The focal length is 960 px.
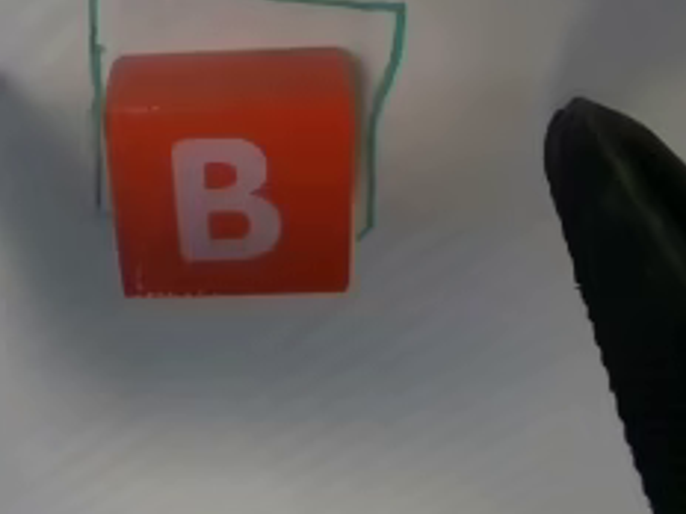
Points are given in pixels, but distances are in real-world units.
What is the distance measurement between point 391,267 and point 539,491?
0.176 feet

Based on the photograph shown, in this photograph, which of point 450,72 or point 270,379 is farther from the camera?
point 270,379

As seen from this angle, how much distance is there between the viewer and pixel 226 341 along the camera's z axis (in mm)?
148

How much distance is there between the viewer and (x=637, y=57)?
12.8 cm

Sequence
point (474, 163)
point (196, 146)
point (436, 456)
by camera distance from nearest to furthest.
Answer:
point (196, 146) → point (474, 163) → point (436, 456)

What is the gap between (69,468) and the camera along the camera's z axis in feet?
0.528

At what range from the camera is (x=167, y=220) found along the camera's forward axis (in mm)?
119

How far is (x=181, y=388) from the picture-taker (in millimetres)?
153

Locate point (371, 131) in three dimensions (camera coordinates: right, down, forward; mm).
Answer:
(3, -17, 130)

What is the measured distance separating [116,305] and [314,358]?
0.032 meters

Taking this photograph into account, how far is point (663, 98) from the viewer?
0.132 metres

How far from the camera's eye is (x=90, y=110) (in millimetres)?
124

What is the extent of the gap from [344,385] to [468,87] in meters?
0.053

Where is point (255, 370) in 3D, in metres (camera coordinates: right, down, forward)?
(-0.014, 0.018, 0.152)

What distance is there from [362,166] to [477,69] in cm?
2.0

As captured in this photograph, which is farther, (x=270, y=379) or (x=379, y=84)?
(x=270, y=379)

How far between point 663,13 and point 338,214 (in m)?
0.048

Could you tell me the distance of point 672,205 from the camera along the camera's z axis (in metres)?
0.105

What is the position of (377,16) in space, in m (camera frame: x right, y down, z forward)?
(0.004, -0.031, 0.121)

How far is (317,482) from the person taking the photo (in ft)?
0.548

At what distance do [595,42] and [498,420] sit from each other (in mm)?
65

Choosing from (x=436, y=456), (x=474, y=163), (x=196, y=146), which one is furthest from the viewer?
(x=436, y=456)
